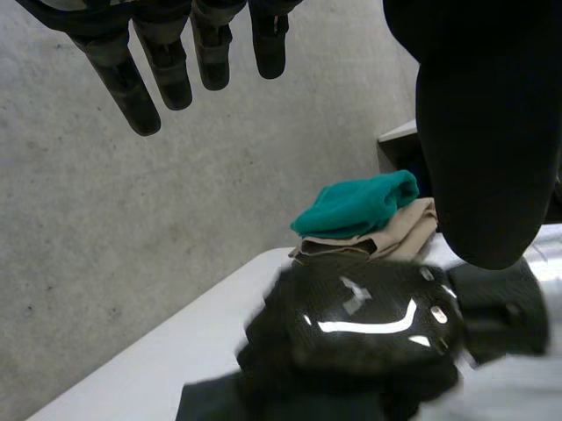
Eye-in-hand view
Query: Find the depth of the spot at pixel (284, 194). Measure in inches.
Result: 42.7 inches.
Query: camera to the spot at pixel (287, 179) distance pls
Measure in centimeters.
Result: 110.4 centimeters.
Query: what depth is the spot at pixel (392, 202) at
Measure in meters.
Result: 0.563 meters.
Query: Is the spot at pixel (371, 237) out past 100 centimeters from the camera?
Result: No.
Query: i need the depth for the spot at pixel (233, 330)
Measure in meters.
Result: 0.578 meters.
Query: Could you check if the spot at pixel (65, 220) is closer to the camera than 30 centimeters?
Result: No.
